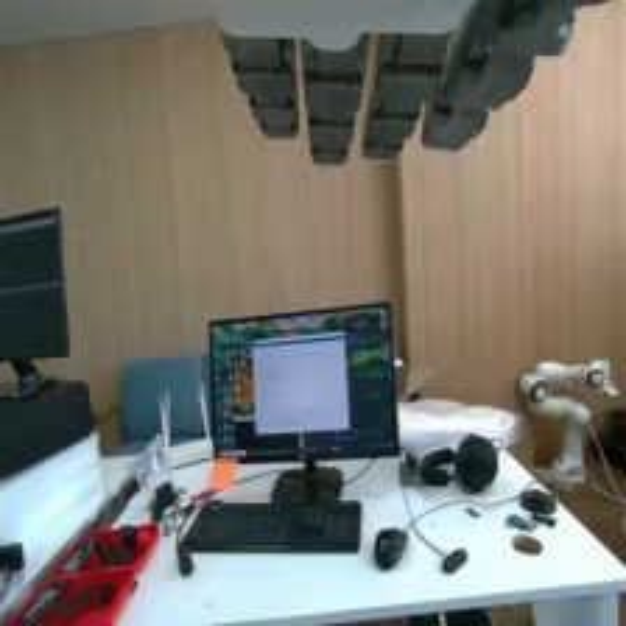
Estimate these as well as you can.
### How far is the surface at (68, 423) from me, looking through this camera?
Depth: 117.2 cm.

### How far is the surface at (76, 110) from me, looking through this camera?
Depth: 275.0 cm.

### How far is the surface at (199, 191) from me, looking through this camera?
Depth: 275.9 cm.

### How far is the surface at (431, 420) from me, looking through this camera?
Depth: 112.8 cm.

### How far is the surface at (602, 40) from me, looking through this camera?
Depth: 260.8 cm.

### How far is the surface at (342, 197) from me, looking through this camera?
Depth: 276.4 cm.

